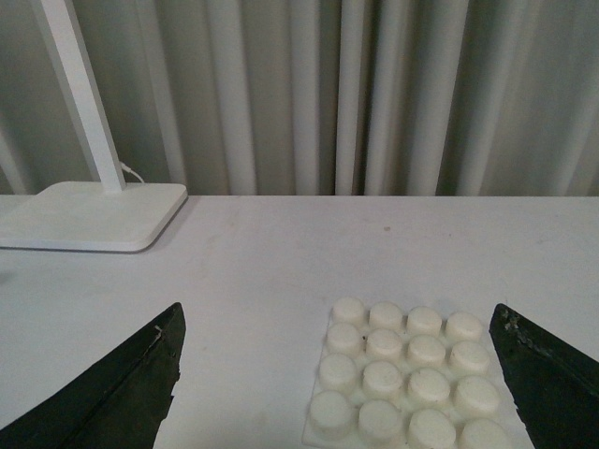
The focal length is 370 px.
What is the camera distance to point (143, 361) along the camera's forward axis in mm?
77

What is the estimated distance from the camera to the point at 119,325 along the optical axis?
342mm

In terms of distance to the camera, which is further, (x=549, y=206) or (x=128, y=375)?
(x=549, y=206)

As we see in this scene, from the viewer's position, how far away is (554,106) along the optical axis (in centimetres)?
52.5

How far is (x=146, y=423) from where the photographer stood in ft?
0.262

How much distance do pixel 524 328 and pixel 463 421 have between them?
0.212m

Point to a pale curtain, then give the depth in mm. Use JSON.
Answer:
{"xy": [375, 93], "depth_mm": 513}

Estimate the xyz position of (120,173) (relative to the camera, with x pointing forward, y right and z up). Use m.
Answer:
(0.545, -0.264, 0.082)

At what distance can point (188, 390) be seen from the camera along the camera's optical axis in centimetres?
28.3

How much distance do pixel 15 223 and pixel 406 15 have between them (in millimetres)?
571

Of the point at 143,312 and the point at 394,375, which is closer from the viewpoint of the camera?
the point at 394,375

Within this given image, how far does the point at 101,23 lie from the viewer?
20.12 inches

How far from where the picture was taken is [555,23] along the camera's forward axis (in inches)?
18.54

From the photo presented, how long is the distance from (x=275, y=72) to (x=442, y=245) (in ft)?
1.091

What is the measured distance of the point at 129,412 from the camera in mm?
73

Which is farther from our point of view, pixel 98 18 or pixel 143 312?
pixel 98 18

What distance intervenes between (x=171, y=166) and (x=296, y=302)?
35.5 cm

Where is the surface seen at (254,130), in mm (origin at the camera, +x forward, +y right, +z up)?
(581, -71, 154)
